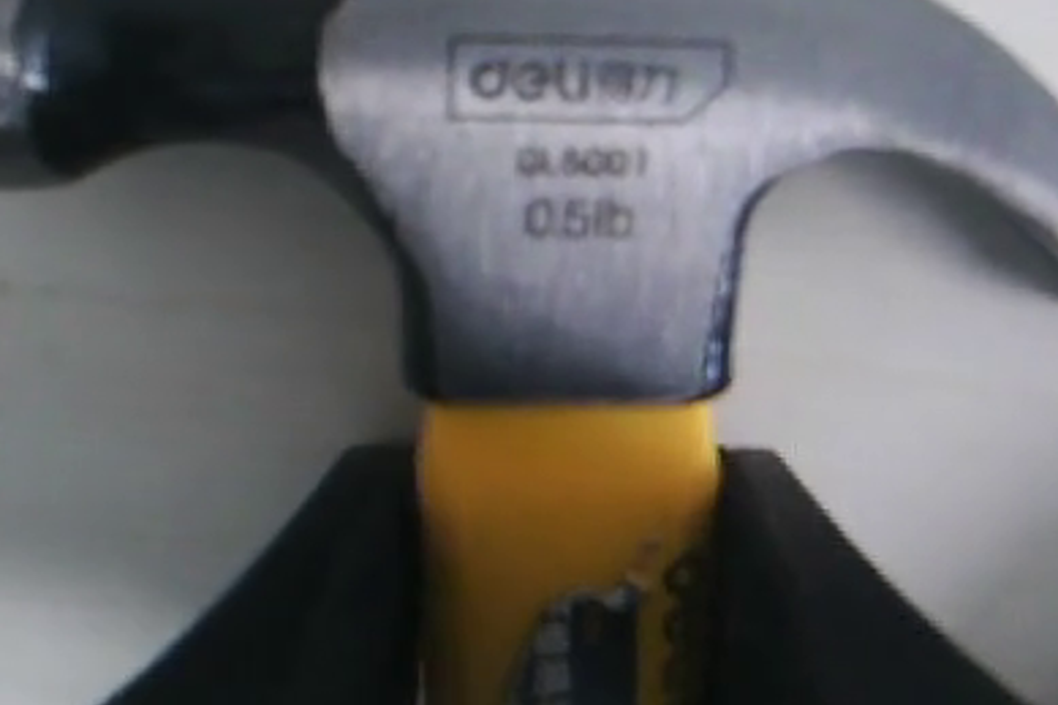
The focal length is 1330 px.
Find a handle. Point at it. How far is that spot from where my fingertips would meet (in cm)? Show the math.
Where the fingertips would meet: at (574, 544), depth ≈ 12.0 cm
Handle: at (564, 513), depth ≈ 10.2 cm
Ahead = object depth − fingertip depth = 10.2 − 12.0 = -1.8 cm
Right of the fingertips ≈ -0.1 cm
Down from the fingertips ≈ -0.7 cm
Straight-line distance = √(ahead² + right² + down²) = √((-1.8)² + (-0.1)² + (-0.7)²) = 1.9 cm
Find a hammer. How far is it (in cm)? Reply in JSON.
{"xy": [556, 96], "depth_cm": 9.3}
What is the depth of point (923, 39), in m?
0.095
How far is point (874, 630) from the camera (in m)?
0.086
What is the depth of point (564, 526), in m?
0.103
